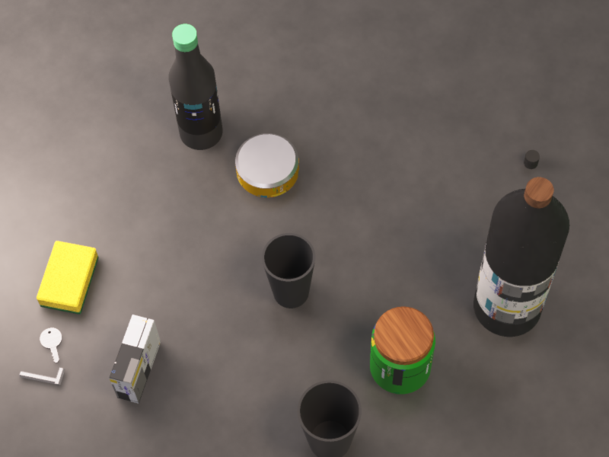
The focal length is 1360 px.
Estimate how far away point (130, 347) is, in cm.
165.5
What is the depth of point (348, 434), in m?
1.56
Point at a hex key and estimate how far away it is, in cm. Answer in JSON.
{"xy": [44, 378], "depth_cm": 170.7}
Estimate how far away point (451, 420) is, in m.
1.68
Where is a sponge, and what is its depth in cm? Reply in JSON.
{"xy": [68, 277], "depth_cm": 174.9}
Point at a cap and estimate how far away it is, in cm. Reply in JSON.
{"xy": [531, 159], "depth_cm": 182.2}
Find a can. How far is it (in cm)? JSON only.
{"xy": [267, 165], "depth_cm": 180.9}
